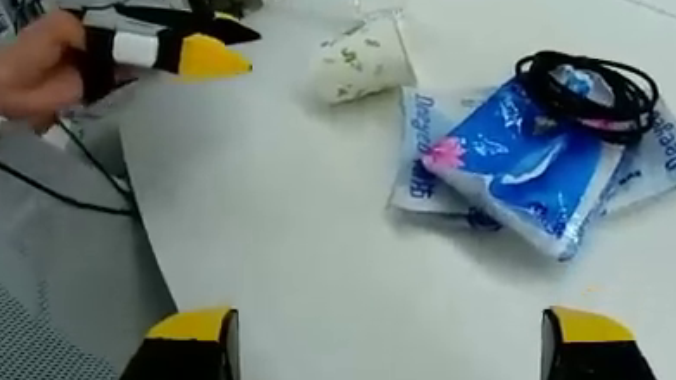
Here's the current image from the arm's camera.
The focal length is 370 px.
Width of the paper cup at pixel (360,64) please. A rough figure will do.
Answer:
around 7cm
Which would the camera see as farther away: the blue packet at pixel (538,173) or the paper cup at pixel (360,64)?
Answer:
the paper cup
